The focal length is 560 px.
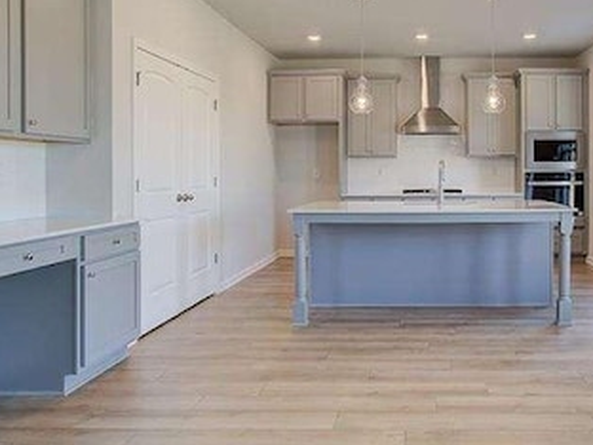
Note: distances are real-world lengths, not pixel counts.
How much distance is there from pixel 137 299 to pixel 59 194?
83 centimetres

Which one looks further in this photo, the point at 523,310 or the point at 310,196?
the point at 310,196

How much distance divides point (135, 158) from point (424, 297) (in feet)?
8.03

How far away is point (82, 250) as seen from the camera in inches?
126

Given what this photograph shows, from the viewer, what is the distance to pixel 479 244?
441cm

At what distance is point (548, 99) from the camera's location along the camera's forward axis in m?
6.32

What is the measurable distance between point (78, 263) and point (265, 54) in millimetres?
4430

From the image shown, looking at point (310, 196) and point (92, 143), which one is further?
point (310, 196)

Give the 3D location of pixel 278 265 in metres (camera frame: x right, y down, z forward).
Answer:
(-0.17, 0.50, 6.92)

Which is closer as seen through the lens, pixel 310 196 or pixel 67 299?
pixel 67 299

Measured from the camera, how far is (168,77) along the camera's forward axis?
4.43 m

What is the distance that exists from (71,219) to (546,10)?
4225 mm

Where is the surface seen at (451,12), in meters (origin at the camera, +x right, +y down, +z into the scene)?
(1.46, -1.99, 4.93)

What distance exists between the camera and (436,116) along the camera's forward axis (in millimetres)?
5976

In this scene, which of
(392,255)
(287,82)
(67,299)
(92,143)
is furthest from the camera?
(287,82)

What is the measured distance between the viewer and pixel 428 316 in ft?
14.2

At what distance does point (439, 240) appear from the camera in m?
4.48

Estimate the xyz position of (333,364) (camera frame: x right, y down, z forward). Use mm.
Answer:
(246, 840, 3435)

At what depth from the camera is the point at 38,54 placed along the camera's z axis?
10.9 feet

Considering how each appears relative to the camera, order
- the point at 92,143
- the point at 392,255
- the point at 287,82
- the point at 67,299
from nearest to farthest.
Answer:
1. the point at 67,299
2. the point at 92,143
3. the point at 392,255
4. the point at 287,82

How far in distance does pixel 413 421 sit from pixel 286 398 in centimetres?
70

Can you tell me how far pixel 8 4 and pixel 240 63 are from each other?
3.15 metres

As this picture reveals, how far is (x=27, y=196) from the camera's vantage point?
375 cm
